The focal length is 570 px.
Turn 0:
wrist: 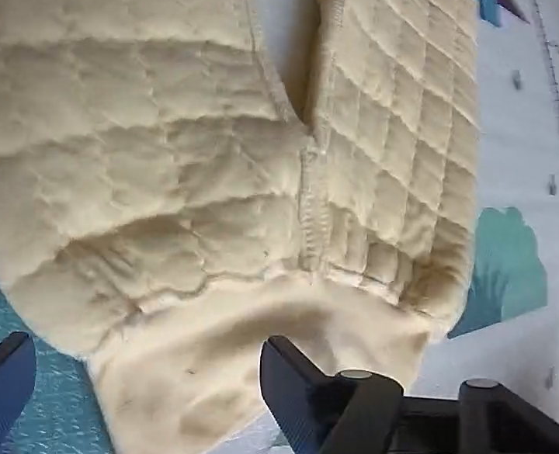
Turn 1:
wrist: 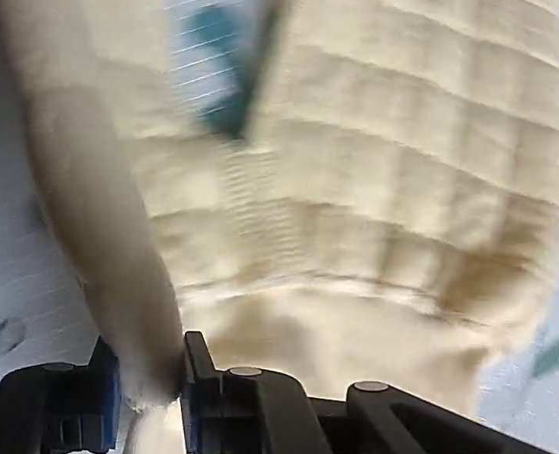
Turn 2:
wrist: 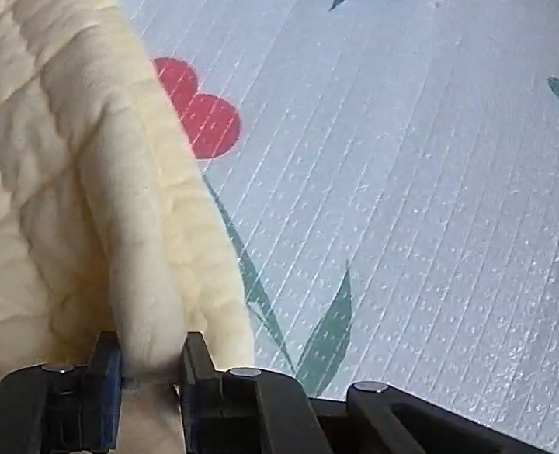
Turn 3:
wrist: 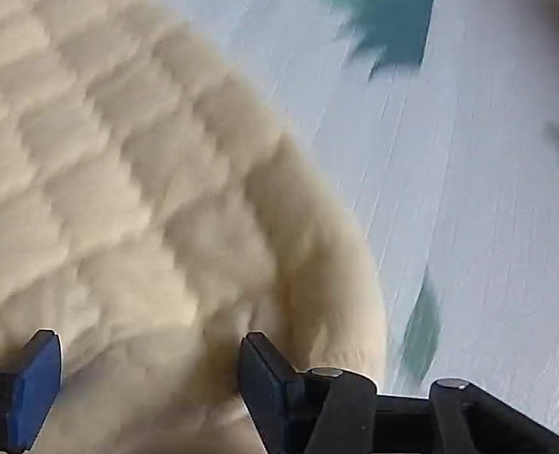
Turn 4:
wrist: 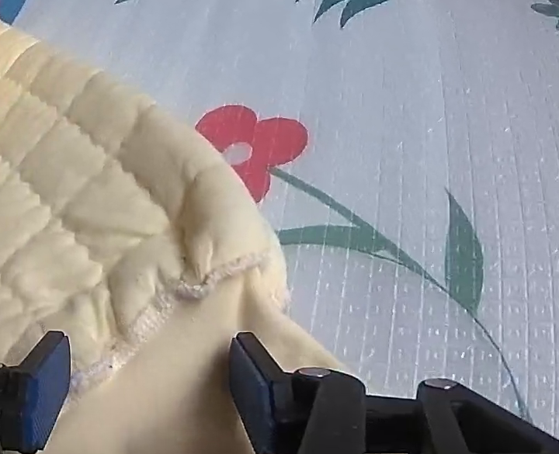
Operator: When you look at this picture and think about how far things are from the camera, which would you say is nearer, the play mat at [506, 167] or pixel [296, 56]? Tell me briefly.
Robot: The play mat at [506, 167] is nearer the lens.
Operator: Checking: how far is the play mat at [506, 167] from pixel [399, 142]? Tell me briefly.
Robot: Roughly 4.3 cm.
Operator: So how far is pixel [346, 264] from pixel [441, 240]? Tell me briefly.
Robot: 3.4 cm
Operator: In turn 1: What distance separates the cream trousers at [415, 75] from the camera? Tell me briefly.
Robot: I'd estimate 29.2 cm.
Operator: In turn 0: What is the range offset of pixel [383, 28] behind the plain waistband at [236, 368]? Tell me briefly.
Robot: Pixel [383, 28] sits 10.3 cm further back.
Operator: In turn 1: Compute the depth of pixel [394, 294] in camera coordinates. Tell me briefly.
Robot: The camera is 25.8 cm from pixel [394, 294].
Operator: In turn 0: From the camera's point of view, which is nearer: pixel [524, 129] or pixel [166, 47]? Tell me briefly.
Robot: Closer: pixel [166, 47]
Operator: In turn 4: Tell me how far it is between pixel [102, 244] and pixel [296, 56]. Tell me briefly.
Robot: approx 14.5 cm
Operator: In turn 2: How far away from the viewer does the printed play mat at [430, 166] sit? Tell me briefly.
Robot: About 20.7 cm.
